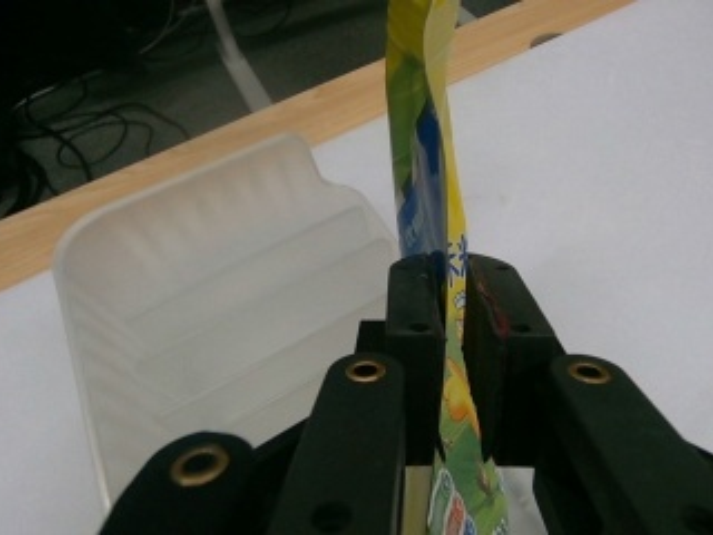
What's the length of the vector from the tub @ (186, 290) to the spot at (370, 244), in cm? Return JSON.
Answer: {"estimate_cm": 10.6}
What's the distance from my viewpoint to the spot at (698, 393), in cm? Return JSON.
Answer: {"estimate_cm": 23.1}
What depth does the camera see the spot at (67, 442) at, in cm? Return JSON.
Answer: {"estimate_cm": 27.1}
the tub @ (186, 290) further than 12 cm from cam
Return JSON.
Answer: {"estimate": true}
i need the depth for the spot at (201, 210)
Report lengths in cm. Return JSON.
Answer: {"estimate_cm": 24.9}
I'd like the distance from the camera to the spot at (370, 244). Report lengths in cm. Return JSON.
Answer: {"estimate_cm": 29.3}
